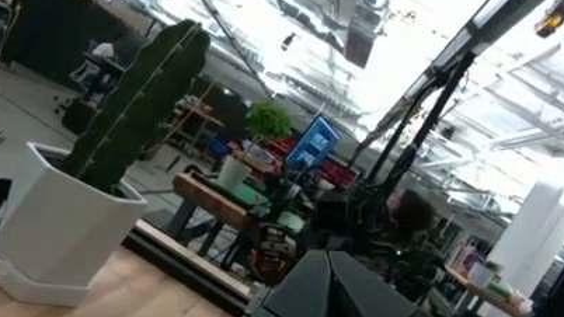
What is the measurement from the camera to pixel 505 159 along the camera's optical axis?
4.92 m

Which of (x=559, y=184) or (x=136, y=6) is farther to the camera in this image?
(x=136, y=6)

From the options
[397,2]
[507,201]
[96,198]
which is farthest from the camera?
[507,201]

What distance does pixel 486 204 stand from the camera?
16.047ft

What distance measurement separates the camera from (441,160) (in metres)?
5.16

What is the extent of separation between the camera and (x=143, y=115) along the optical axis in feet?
1.69

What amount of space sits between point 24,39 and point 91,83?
0.82 m

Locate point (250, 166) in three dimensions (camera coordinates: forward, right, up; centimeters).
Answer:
(217.5, -14.9, -4.0)

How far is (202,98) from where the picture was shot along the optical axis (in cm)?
523.3

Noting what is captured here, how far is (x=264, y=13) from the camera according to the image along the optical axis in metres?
5.25

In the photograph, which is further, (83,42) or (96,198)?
(83,42)

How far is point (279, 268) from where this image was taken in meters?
0.62

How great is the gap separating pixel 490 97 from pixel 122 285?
4890 mm

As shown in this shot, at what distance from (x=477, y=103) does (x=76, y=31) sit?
4.54 meters

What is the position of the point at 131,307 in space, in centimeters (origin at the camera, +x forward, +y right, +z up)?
(58.3, -19.7, -19.5)

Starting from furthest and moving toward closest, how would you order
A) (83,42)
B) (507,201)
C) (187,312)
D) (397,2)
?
(83,42), (507,201), (397,2), (187,312)

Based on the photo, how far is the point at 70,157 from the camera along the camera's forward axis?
1.682 feet

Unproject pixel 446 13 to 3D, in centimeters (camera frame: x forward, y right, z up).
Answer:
(410.3, 146.8, 128.6)

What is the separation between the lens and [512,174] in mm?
4890

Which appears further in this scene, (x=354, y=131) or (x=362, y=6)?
(x=354, y=131)

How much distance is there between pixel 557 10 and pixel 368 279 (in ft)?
11.49

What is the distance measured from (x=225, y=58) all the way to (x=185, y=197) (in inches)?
145.07

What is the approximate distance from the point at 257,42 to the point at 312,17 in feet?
2.20
